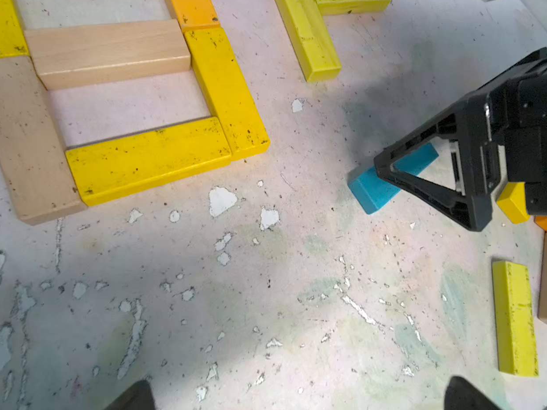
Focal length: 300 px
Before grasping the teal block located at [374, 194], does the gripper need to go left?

No.

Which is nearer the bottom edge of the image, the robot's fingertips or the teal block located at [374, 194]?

The robot's fingertips.

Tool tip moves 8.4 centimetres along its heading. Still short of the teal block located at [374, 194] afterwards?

Yes.

